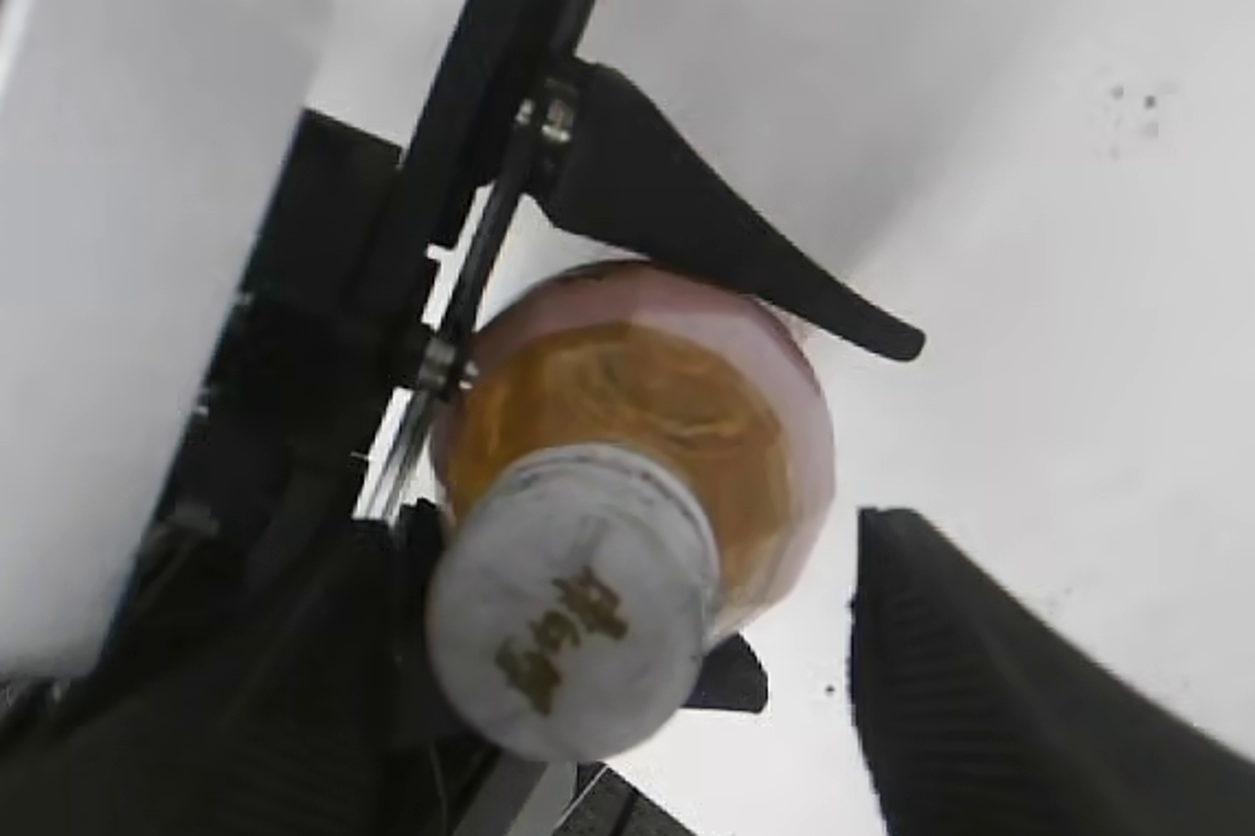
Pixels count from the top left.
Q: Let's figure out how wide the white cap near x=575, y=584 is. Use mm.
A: roughly 30 millimeters
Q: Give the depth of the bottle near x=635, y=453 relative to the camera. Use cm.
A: roughly 13.0 centimeters
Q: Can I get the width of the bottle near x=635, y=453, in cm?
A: roughly 6.0 centimeters
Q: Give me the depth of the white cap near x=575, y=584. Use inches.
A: roughly 4.6 inches
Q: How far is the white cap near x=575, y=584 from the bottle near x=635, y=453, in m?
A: roughly 0.020 meters
